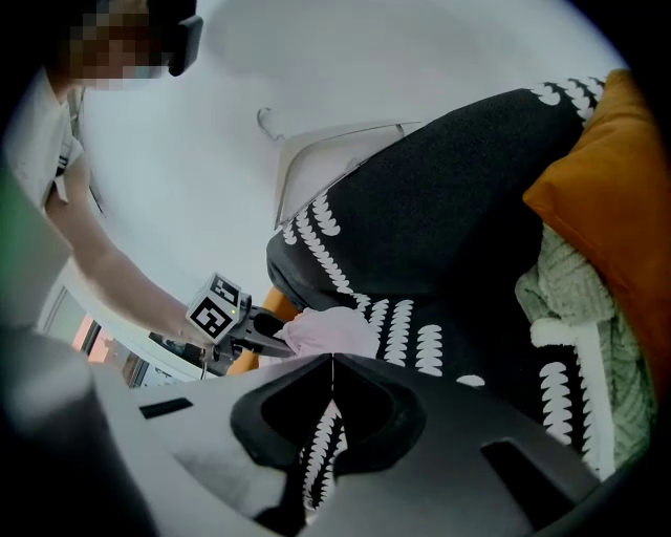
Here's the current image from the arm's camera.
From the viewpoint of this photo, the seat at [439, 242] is twenty-four centimetres away.
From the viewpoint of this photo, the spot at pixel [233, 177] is thirty-six centimetres away.
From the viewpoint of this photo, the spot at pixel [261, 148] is twenty-nine centimetres away.
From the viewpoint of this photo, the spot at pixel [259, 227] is forty-eight centimetres away.
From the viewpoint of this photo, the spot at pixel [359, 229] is thirty centimetres away.
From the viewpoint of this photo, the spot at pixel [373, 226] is twenty-eight centimetres away.
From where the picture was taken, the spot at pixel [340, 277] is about thirty-nine centimetres away.
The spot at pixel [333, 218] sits thirty-one centimetres from the camera.
